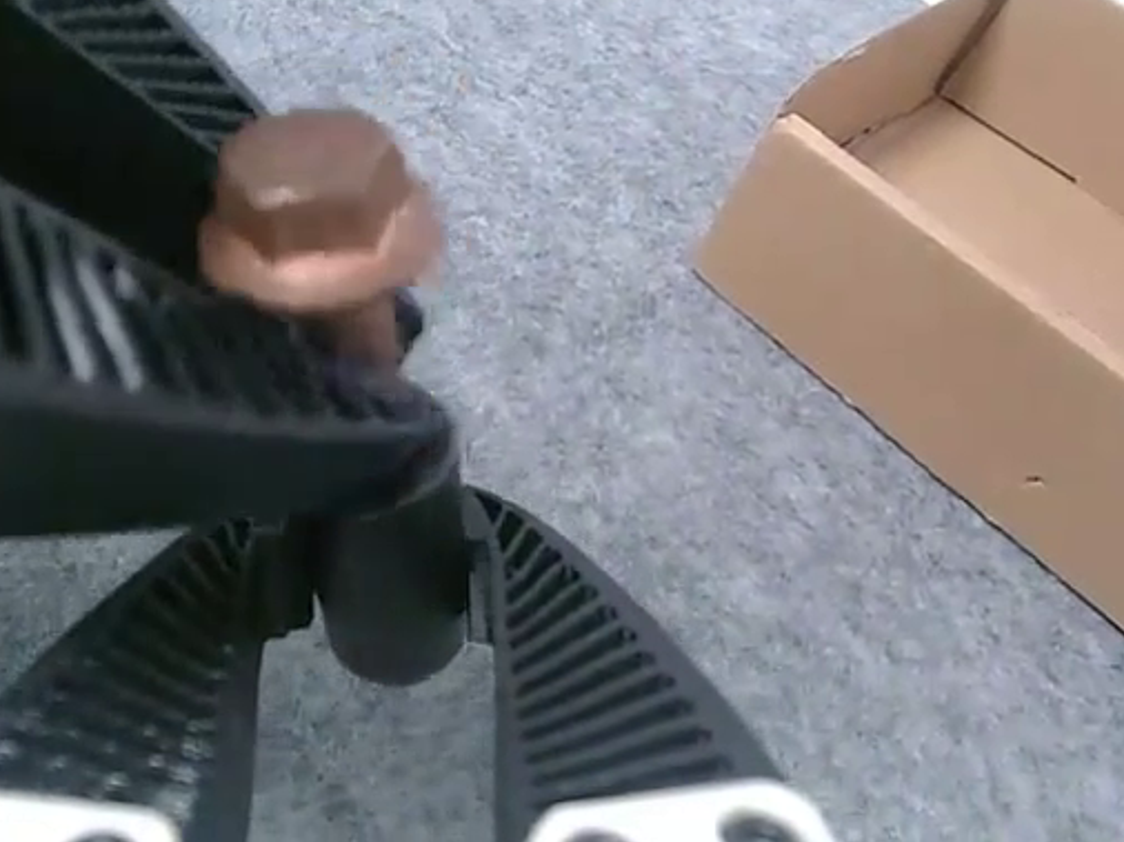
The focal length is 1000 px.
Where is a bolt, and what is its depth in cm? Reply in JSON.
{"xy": [323, 218], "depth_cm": 8.3}
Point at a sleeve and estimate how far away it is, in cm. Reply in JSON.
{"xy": [387, 618], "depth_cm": 12.2}
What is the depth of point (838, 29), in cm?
45.5
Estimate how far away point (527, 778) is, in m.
0.08
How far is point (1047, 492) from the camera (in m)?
0.28
